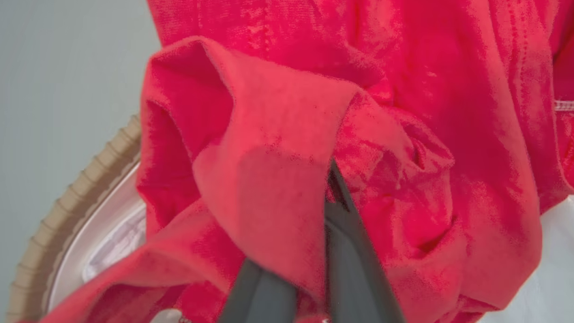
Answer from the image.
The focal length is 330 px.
### The basket near x=69, y=202 is how far from the camera?
It's roughly 0.138m from the lens.

### The surface at x=42, y=67 is how far from the camera?
It's roughly 0.309m from the lens.

### The surface at x=20, y=147 is how far from the camera?
It's roughly 0.298m from the lens.

### The surface at x=48, y=266 is how far from the camera?
It's roughly 0.135m from the lens.

### The surface at x=113, y=54 is how far from the camera?
It's roughly 0.305m from the lens.

### The surface at x=556, y=303 is how far from the camera?
It's roughly 0.170m from the lens.

### What's the depth of the surface at x=49, y=255 in this frame?
That's 0.136m.

### Checking: how far is the surface at x=106, y=24 from my camera right now?
Its depth is about 0.311m.

